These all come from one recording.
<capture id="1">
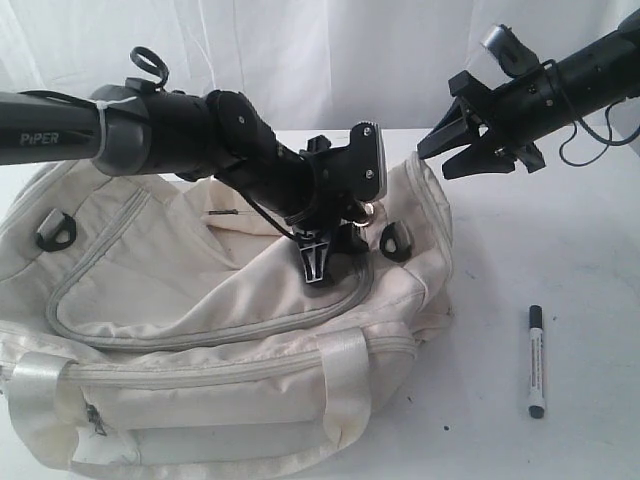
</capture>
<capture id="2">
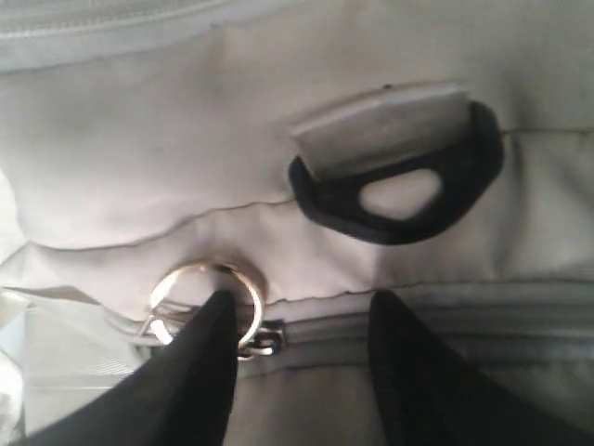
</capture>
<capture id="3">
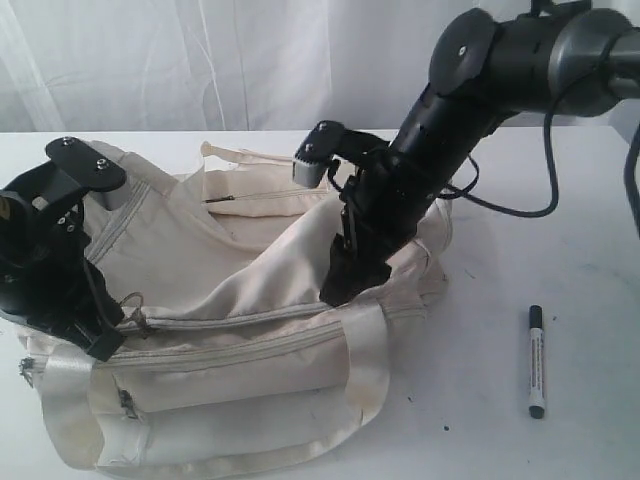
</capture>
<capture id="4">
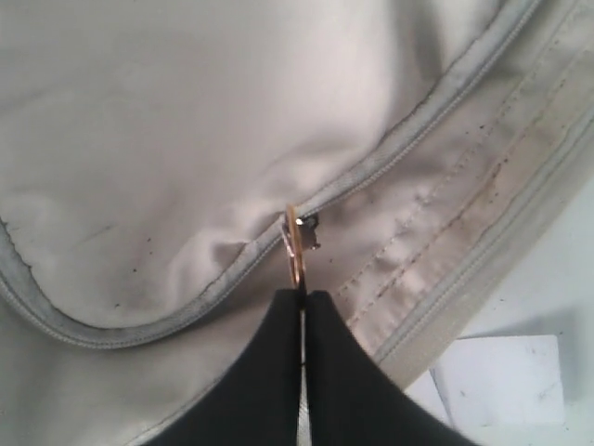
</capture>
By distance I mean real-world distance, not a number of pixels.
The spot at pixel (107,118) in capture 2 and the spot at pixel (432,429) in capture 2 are 9.5 centimetres apart.
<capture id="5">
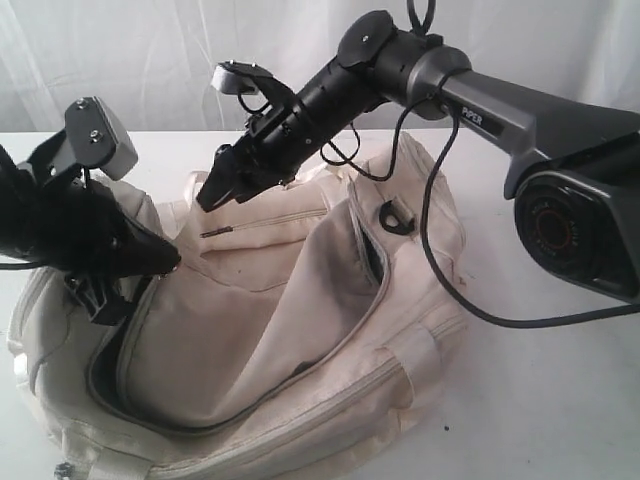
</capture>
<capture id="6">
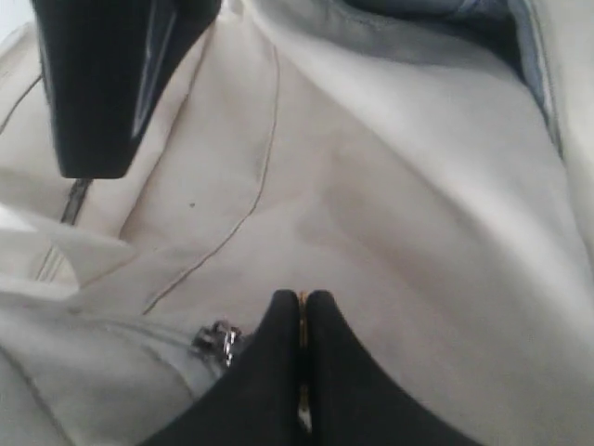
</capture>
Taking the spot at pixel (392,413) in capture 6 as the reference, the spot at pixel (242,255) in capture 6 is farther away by 19.6 centimetres.
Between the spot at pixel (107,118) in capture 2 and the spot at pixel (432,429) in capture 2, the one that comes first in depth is the spot at pixel (432,429) in capture 2.
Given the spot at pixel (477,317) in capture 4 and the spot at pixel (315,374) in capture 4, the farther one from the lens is the spot at pixel (477,317) in capture 4.
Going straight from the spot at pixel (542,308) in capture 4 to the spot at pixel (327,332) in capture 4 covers 19.8 centimetres.
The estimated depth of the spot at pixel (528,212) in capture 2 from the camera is 10.2 centimetres.
